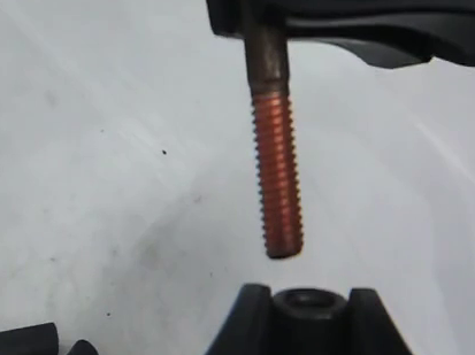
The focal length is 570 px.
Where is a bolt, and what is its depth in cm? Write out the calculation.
Location: (280, 175)
Edges: (264, 26), (283, 258)
Size in the image = √((283 - 264)² + (258 - 26)²) = 233 px
Real size ≈ 4.3 cm
Depth = focal length · real size / size in the image = 570 · 4.3 / 233 = 10.5 cm
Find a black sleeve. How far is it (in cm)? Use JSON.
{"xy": [311, 306], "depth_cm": 10.7}
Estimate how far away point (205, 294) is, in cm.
32.9
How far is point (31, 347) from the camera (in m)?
0.252
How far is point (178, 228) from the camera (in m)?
0.348
